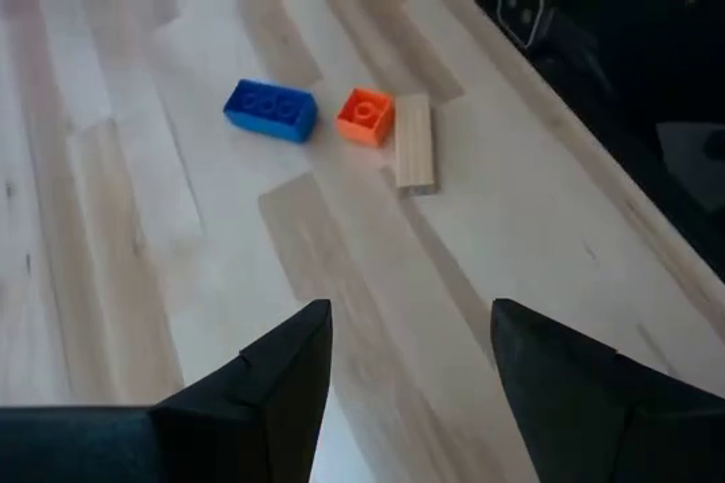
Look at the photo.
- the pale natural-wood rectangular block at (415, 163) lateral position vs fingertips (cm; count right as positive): +2.0
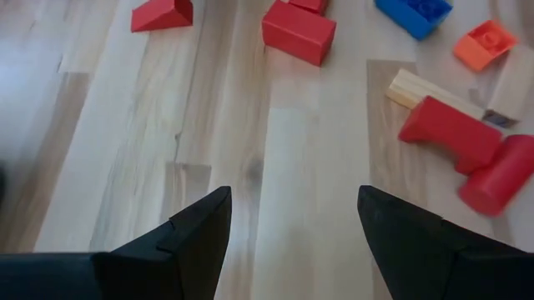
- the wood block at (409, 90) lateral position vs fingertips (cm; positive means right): +10.8
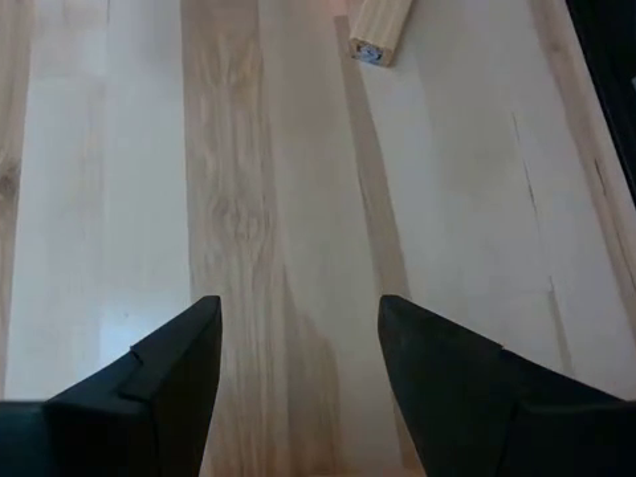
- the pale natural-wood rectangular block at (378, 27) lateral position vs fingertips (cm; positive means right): +5.5
